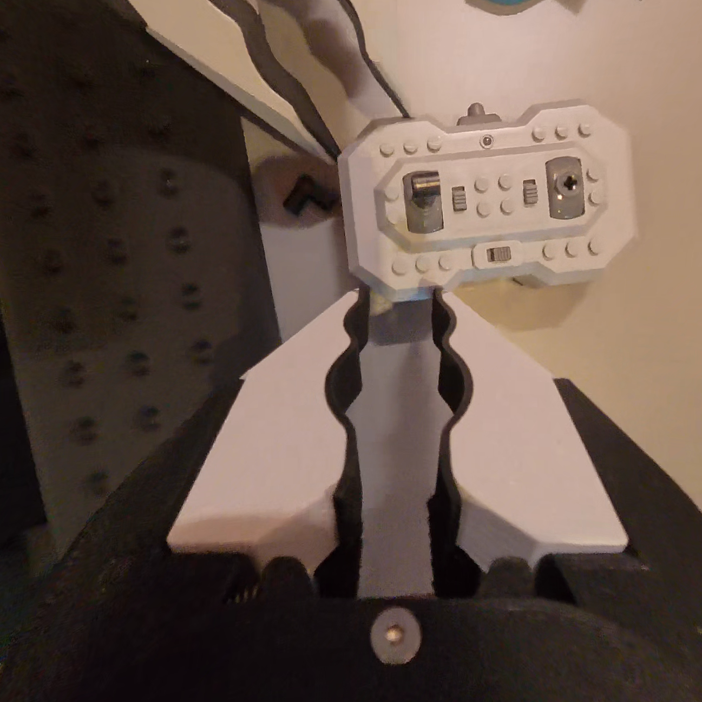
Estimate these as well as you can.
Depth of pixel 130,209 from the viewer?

Maybe 0.171 m.

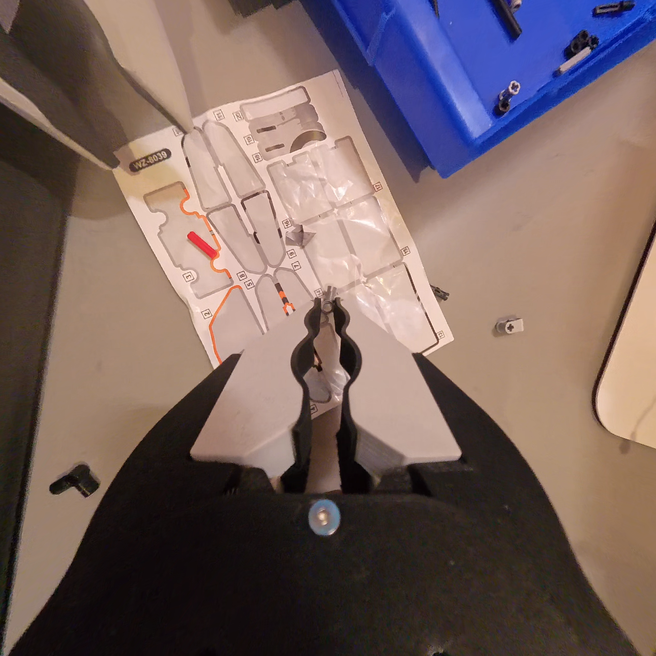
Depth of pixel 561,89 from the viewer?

Maybe 0.086 m.

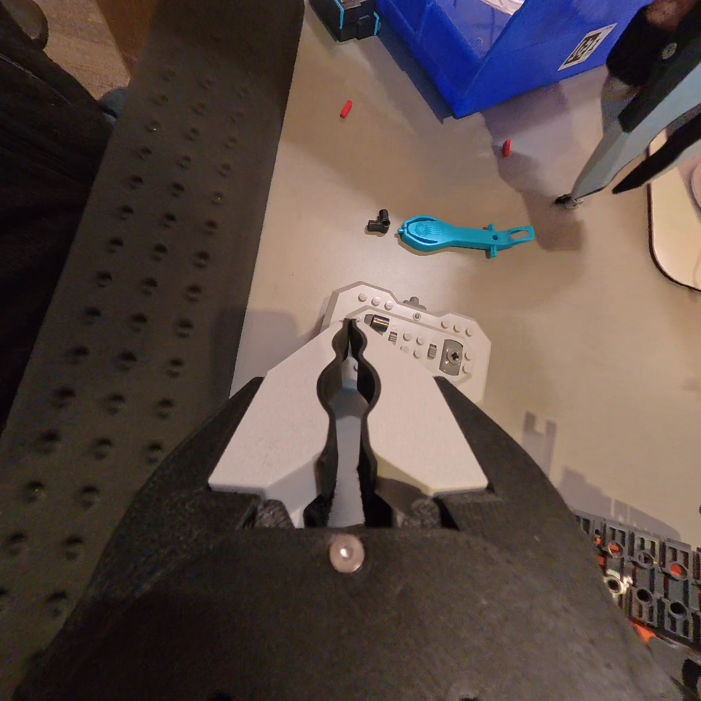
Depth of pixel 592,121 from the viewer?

Maybe 0.292 m.

